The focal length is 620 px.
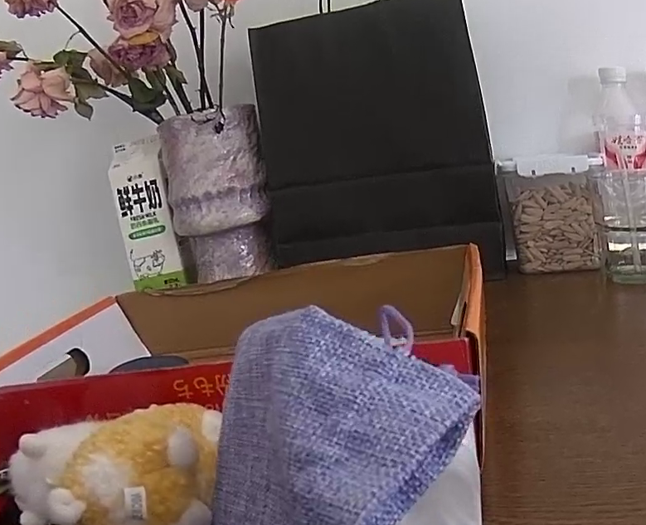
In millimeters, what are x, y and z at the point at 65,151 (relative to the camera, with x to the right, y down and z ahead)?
(-410, -195, 929)

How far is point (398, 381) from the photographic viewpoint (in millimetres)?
136

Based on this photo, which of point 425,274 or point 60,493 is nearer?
point 60,493

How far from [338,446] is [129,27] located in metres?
0.623

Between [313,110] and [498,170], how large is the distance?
0.218 meters

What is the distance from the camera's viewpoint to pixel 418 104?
25.92 inches

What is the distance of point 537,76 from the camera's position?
0.716m

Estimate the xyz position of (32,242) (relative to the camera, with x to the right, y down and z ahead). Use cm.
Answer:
(-49.7, -5.3, 98.7)

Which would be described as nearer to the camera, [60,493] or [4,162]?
[60,493]

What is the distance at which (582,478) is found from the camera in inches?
10.35

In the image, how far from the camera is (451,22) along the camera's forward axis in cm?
62.1

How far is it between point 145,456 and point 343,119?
0.539 meters

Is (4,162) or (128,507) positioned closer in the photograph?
(128,507)

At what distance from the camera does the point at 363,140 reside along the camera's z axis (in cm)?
68.9

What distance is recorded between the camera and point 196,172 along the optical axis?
0.739 meters

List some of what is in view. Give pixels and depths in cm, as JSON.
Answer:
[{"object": "plush hamster", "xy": [124, 481], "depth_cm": 20.8}, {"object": "seed jar", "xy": [556, 216], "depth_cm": 64.2}, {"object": "purple burlap pouch", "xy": [332, 431], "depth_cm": 12.9}]

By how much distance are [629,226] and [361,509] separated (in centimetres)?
59.6

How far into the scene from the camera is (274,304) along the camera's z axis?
53.3 centimetres
